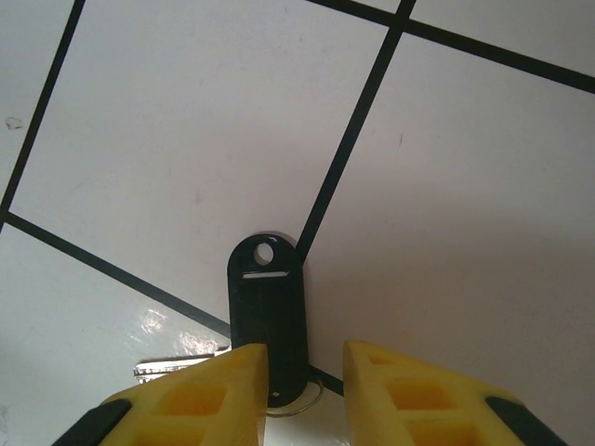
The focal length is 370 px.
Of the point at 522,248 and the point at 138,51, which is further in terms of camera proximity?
the point at 138,51

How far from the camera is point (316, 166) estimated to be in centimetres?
10.5

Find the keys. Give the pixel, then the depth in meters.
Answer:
(267, 316), 0.105 meters

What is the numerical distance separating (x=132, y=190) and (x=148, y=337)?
1.82 inches

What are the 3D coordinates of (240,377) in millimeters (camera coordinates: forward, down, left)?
(72, 30, 11)

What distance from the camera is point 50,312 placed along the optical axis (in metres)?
0.121

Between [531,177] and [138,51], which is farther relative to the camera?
[138,51]

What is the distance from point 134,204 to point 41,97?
5.1 cm

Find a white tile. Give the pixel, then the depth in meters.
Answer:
[465, 232], 0.097 meters

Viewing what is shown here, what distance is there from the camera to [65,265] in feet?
0.393

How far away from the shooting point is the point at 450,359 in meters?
0.098

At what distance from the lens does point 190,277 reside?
11.2 centimetres

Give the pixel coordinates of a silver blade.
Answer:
[176, 366]

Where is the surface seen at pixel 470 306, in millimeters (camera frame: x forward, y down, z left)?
(97, 21, -46)

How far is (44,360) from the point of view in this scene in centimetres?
12.1

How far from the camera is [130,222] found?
4.55 inches

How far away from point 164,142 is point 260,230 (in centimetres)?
4.1

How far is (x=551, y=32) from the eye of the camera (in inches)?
3.69
